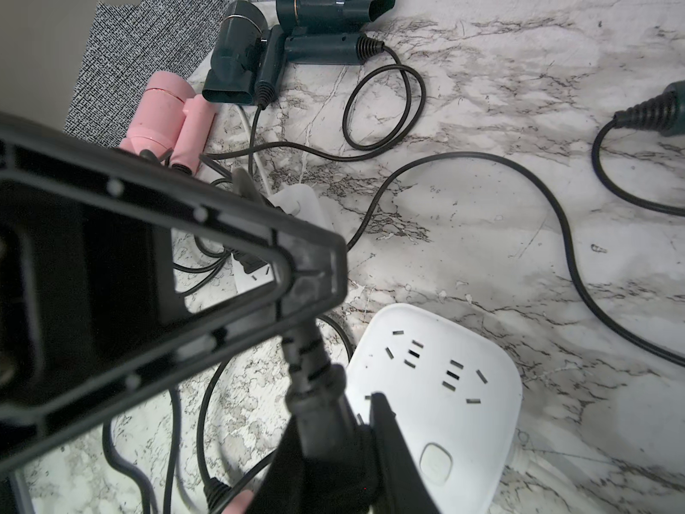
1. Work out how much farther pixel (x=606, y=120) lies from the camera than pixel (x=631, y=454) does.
75 mm.
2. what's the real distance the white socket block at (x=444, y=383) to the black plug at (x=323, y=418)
130 mm.
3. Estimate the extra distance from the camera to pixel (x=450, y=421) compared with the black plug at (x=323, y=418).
97 mm.
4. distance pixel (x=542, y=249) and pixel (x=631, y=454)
118 mm.
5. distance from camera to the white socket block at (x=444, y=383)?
175 mm.
